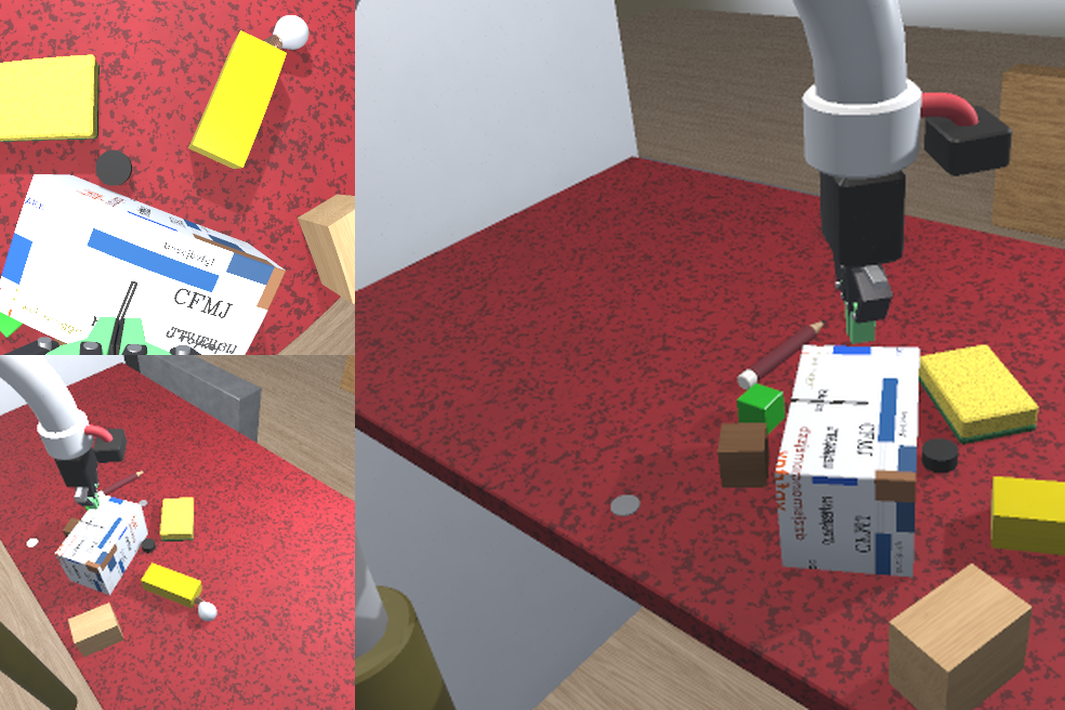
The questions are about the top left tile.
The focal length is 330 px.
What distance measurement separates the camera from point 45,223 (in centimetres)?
17.6

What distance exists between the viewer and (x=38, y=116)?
0.780 feet

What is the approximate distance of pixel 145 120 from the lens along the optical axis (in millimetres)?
269

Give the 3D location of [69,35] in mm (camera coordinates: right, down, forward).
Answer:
(-95, -129, 265)

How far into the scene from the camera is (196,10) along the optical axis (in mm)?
272

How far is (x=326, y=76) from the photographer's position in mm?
279

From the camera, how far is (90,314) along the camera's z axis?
0.581ft

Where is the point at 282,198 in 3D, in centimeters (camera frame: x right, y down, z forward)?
(9.2, 1.8, 27.6)

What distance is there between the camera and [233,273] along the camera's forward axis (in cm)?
18.2

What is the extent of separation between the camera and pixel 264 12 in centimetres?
27.6

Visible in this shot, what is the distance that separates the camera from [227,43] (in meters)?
0.273
